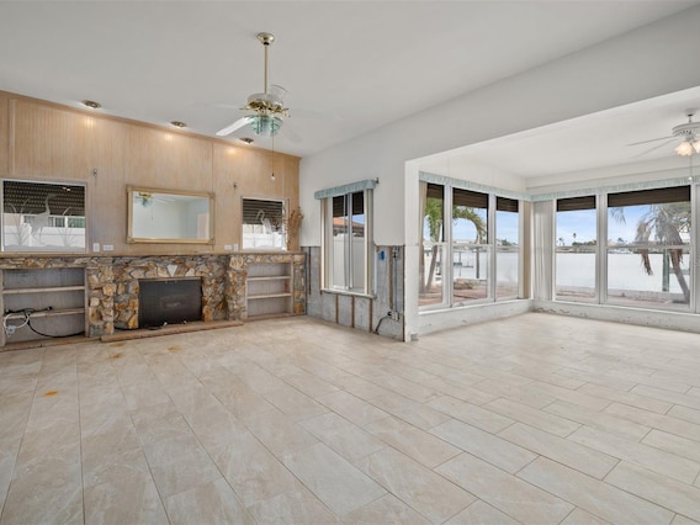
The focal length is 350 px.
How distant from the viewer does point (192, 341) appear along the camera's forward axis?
5.13m

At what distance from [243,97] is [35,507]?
14.5 feet

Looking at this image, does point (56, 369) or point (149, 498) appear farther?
point (56, 369)

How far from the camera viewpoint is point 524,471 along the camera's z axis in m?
2.18

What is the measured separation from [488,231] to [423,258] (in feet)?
6.86

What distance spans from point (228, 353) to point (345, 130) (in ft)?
12.6

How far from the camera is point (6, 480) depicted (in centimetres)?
201

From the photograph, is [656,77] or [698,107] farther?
[698,107]

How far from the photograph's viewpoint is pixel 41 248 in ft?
15.9

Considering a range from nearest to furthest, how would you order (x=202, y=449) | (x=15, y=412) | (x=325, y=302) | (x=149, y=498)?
(x=149, y=498), (x=202, y=449), (x=15, y=412), (x=325, y=302)

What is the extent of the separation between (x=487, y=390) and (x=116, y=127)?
6.22m

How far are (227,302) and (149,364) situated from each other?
8.03 feet

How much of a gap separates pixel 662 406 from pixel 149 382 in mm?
4780

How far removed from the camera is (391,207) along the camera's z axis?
5.50m

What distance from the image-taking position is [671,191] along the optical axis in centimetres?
671

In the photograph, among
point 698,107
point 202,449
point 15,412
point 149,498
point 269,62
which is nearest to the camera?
point 149,498

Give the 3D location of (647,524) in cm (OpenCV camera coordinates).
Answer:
(146, 128, 176)

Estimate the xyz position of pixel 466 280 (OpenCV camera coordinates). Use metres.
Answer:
(2.31, 0.36, 7.07)

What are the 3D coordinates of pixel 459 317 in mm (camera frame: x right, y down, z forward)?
(2008, 1011, 6552)

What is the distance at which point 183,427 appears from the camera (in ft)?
8.74

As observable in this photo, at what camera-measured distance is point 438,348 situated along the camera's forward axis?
16.3 ft

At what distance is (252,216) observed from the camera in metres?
6.79

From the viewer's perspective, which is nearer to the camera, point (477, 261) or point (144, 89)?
point (144, 89)
